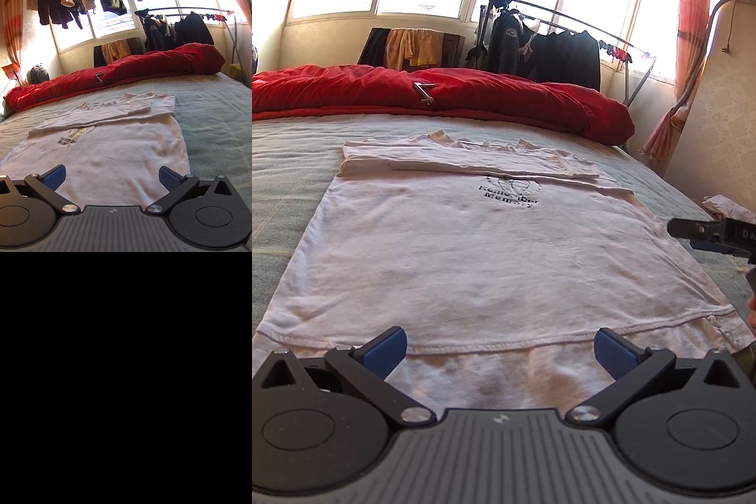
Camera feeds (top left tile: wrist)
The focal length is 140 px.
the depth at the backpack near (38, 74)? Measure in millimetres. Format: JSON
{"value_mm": 1673}

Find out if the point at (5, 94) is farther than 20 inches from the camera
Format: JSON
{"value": true}

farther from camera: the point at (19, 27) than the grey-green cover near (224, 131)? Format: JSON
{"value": true}

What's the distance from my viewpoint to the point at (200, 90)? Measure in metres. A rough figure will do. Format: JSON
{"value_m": 0.48}

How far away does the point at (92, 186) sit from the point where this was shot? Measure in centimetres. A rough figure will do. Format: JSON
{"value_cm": 19}

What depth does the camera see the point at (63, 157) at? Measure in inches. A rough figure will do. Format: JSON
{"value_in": 11}

